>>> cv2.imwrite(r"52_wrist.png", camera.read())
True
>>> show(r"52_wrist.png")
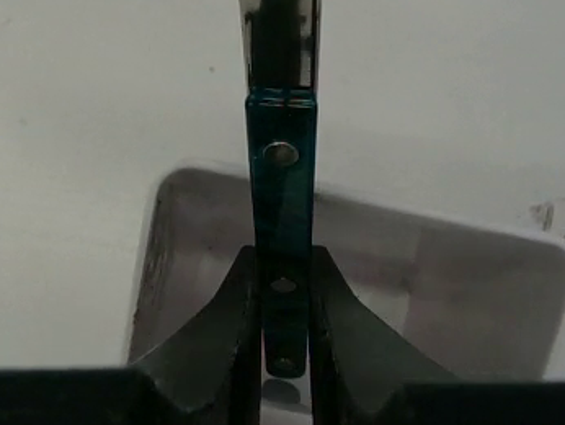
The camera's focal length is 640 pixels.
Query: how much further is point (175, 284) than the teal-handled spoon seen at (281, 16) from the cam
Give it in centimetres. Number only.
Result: 17.0
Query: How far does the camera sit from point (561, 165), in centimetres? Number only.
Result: 28.3
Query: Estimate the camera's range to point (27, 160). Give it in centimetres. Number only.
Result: 26.7
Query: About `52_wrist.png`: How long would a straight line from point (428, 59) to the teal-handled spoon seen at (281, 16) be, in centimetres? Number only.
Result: 20.7
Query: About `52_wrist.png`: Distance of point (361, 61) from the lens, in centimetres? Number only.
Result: 28.3
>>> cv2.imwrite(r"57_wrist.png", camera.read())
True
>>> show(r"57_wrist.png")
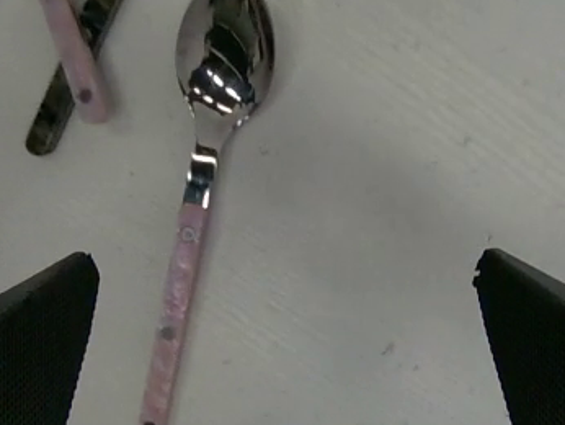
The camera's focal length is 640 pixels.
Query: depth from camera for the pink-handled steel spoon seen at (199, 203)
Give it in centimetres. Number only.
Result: 28.1
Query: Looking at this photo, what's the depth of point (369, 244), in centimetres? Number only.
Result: 27.9
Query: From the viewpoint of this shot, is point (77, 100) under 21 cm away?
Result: no
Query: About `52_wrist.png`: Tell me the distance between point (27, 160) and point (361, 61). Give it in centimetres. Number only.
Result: 15.0
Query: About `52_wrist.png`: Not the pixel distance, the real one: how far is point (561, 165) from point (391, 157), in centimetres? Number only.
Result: 7.7
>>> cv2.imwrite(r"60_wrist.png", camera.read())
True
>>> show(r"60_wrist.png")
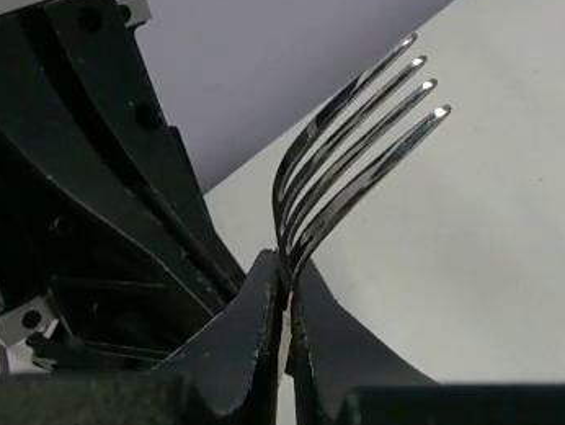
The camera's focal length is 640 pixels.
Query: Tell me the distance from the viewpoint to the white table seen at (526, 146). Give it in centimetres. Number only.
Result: 51.7
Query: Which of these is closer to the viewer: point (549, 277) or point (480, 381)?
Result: point (480, 381)
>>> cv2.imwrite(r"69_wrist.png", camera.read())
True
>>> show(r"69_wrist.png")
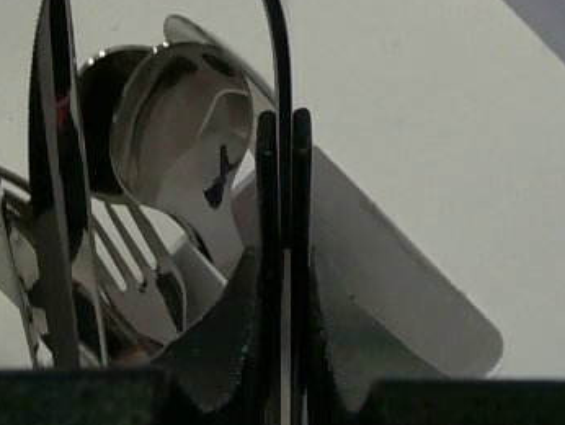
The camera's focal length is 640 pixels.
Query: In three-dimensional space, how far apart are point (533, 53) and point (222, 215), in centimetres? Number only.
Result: 35.8
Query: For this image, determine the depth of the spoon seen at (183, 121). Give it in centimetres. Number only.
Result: 15.5
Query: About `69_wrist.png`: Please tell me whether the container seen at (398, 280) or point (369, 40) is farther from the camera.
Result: point (369, 40)
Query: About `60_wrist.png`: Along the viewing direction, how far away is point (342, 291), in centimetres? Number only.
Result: 54.9
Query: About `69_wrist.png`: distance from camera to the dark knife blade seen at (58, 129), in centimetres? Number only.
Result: 12.7
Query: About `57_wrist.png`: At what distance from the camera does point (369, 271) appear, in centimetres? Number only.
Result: 28.1
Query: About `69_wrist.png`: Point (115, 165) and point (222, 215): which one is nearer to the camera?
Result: point (115, 165)
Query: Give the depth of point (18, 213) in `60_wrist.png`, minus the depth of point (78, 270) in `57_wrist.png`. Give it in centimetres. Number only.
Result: 4.6
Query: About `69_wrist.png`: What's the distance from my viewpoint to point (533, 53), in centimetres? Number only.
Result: 46.1
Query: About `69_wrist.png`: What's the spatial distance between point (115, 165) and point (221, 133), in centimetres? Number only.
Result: 2.7
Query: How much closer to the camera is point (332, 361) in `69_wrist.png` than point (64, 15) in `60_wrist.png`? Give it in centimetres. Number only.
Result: 9.6
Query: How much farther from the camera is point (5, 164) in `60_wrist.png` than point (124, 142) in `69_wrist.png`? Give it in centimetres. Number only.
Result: 2.6
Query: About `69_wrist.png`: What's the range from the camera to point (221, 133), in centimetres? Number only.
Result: 16.1
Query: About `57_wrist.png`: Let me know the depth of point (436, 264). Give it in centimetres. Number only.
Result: 27.7
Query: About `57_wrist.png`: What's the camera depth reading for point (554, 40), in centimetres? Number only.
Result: 25.6
